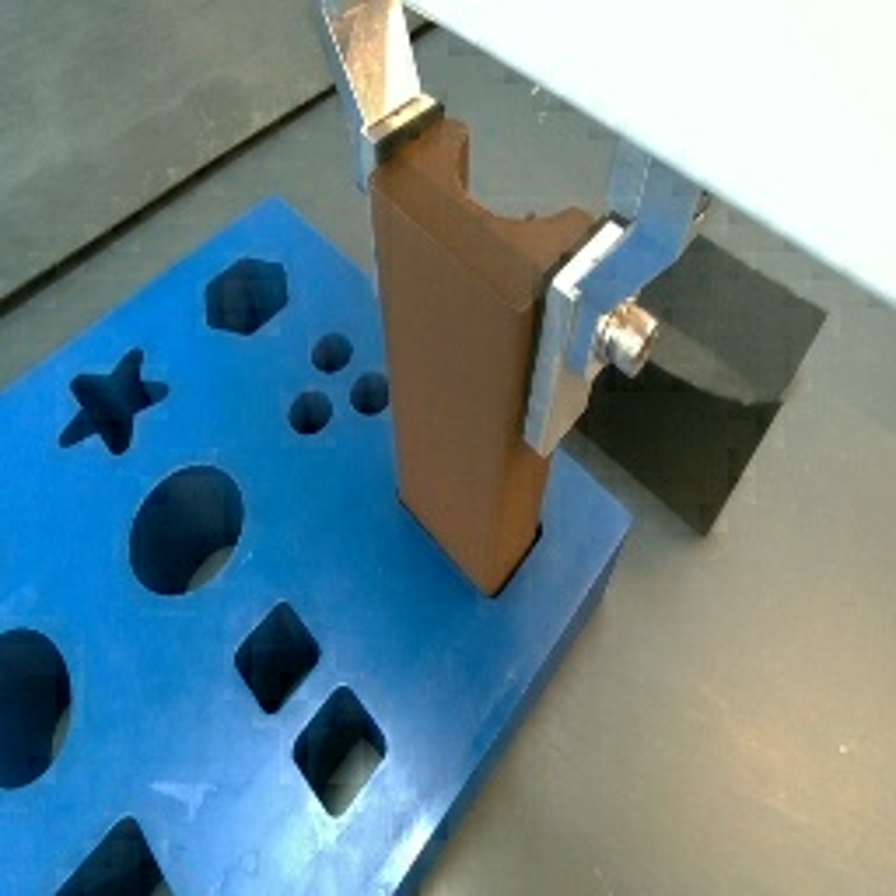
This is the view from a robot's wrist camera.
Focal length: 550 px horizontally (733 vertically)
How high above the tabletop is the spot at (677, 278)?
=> 2.2 centimetres
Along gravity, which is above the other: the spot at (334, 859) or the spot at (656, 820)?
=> the spot at (334, 859)
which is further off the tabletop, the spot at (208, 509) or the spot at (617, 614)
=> the spot at (208, 509)
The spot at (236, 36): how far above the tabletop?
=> 4.4 centimetres
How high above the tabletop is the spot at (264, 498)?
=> 4.9 centimetres
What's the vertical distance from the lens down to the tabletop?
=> 23.1 centimetres
